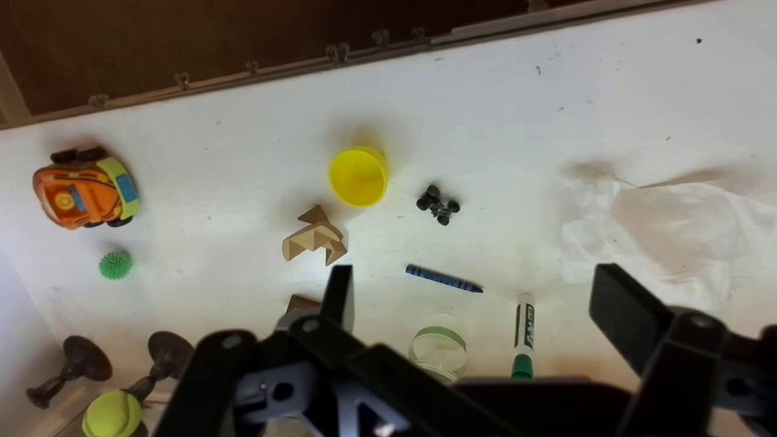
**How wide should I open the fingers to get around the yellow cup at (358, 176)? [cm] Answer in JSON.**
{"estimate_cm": 5.9}

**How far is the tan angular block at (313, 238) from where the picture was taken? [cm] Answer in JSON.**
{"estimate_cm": 46.5}

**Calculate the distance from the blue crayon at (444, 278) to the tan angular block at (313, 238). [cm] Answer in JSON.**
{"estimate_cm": 15.0}

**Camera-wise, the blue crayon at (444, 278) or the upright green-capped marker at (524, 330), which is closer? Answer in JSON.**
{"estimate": "upright green-capped marker"}

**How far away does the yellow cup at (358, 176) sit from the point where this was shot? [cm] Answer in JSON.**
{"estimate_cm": 43.7}

